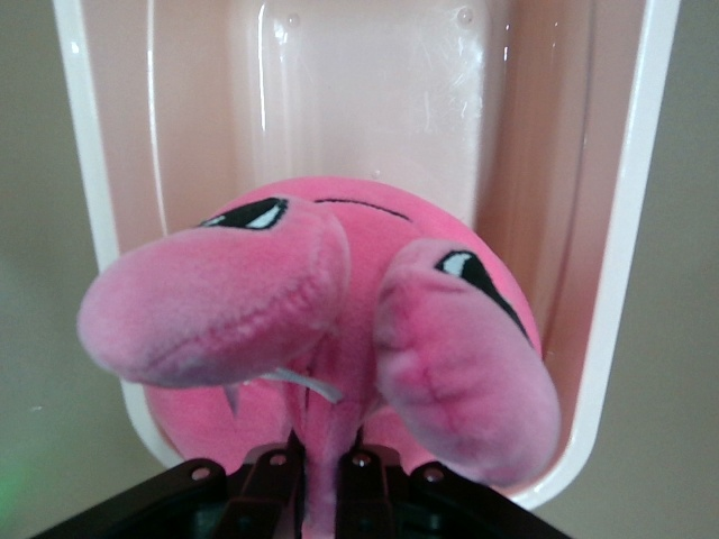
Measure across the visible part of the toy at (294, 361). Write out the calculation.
Actual span: about 14.6 cm
Edge pixels: (148, 403), (523, 296)
Apparent span = sqrt((523 - 148)^2 + (403 - 296)^2) = 390 px
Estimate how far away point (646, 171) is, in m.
0.174
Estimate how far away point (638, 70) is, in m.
0.163
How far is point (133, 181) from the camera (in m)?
0.201
